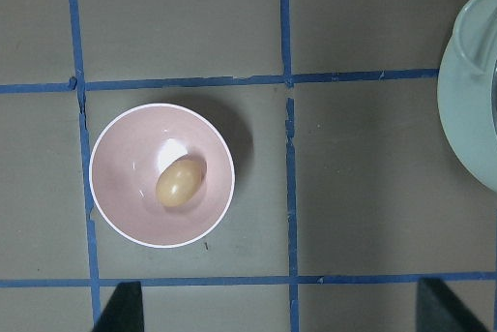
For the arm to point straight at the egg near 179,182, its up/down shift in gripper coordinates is 4 cm down.
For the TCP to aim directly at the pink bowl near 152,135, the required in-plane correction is 11 cm left and 1 cm up.
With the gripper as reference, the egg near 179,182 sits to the left.
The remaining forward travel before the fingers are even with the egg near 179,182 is 33 cm.
